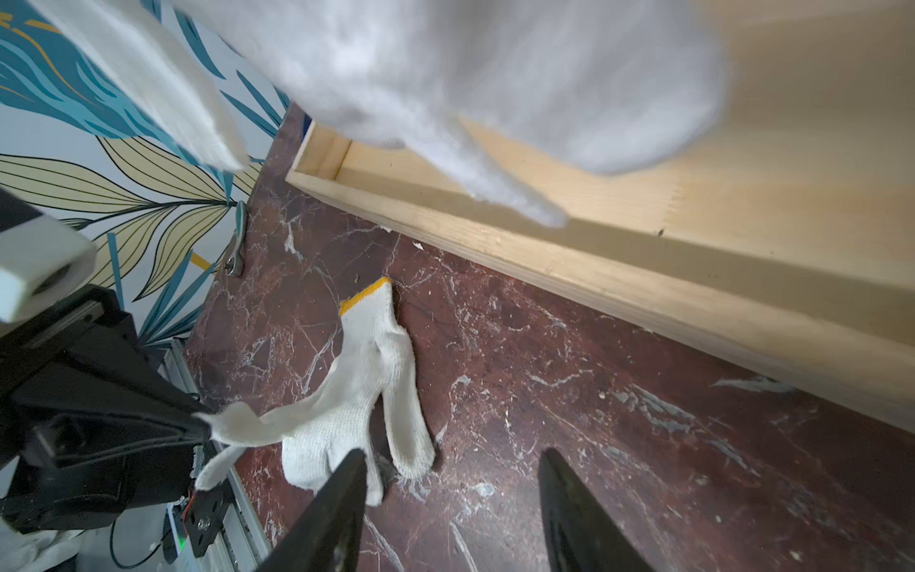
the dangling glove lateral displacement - Left by 9 centimetres
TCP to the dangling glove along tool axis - 10 centimetres
